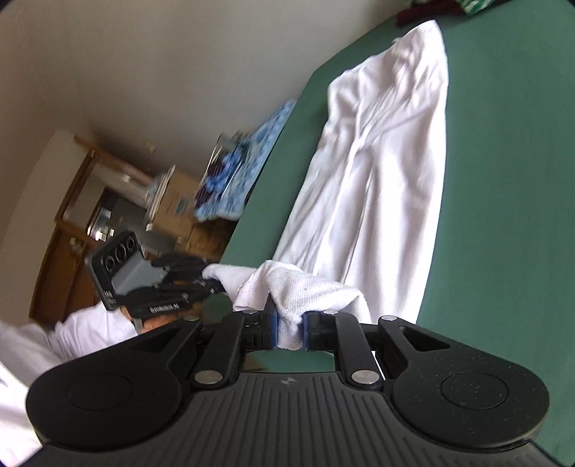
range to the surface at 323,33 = 590 millimetres
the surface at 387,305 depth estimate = 169 millimetres
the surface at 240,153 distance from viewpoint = 930 millimetres
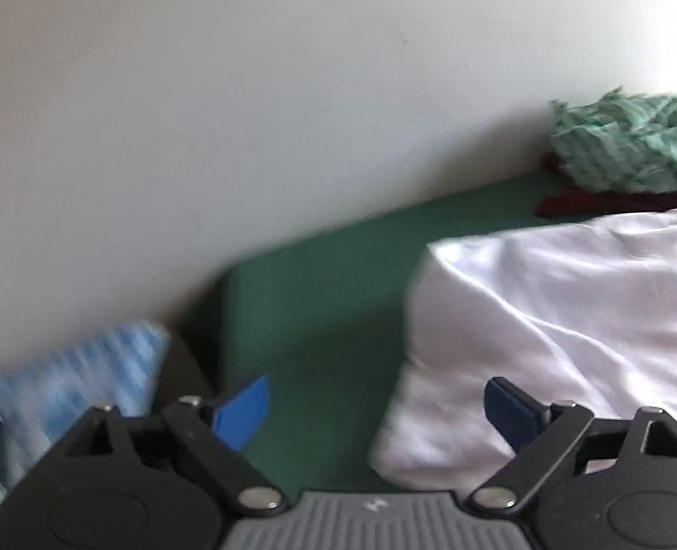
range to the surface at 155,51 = 358 millimetres
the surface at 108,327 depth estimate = 519 millimetres
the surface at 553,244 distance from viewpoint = 316 millimetres
